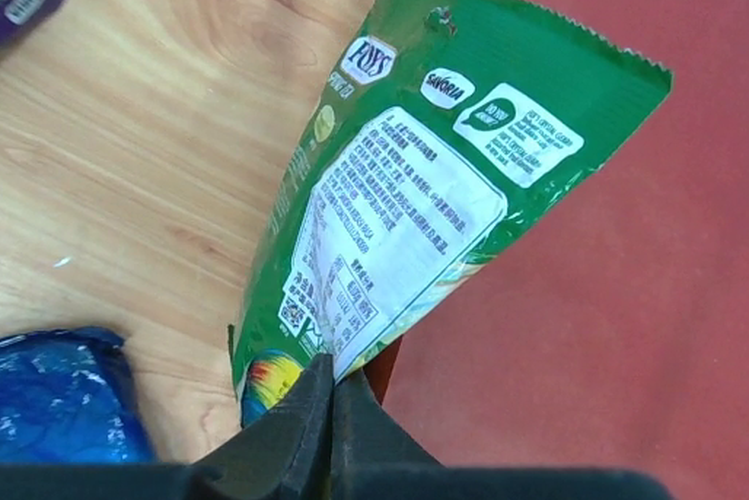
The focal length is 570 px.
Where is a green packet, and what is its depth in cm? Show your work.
Location: (469, 102)
Edge pixels: (349, 372), (539, 6)
Apparent size = √((539 - 349)² + (372 - 6)²) = 412 px
Real size ≈ 10.1 cm
Distance = focal length · real size / apparent size = 570 · 10.1 / 412 = 14.0 cm
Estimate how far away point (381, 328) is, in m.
0.123
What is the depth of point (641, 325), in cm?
20.4
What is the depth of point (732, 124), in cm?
21.5
